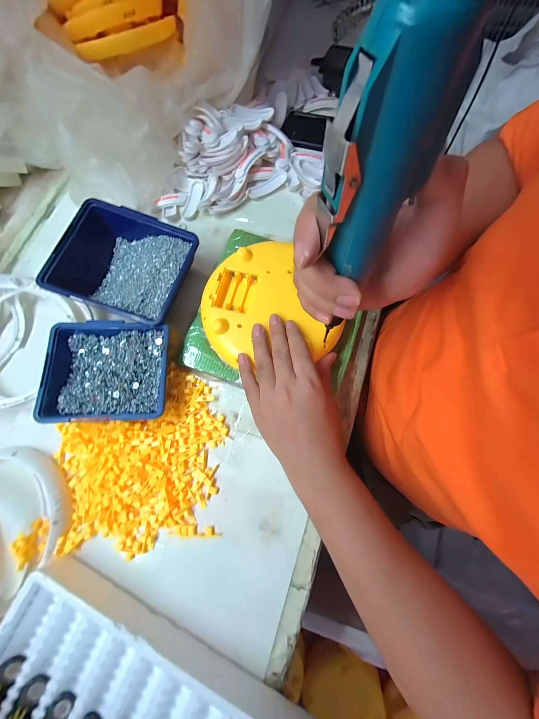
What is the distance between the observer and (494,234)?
0.712ft

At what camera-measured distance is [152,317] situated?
0.33m

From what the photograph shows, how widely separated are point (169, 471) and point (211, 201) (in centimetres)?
40.3

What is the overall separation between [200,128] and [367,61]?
0.45 metres

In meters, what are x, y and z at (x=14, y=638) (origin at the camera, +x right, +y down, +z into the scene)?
(-0.261, 0.285, 0.258)

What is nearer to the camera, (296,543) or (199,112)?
(296,543)

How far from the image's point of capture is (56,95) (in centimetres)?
33.1

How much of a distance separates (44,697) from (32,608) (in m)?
0.07

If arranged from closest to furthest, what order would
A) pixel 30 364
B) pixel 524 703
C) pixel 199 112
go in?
pixel 524 703 < pixel 30 364 < pixel 199 112

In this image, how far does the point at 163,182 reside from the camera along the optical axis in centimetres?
42.3

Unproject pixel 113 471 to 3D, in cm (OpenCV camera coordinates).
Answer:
(-18.9, 13.5, 30.5)

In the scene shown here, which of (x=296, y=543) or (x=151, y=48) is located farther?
(x=151, y=48)

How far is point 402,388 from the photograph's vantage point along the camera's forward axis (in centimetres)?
27.1

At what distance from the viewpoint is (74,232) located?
341 millimetres

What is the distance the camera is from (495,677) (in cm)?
16.8

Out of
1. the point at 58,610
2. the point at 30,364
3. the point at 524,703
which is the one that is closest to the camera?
the point at 524,703

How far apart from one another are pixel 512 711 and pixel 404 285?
0.28 m

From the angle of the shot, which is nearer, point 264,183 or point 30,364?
point 30,364

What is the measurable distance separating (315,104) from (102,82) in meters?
0.35

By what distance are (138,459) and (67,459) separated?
0.349ft

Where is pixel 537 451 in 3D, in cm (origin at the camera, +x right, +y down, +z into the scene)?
(16.0, 5.5, 15.0)

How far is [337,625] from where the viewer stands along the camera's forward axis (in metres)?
0.39

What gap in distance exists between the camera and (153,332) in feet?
1.06
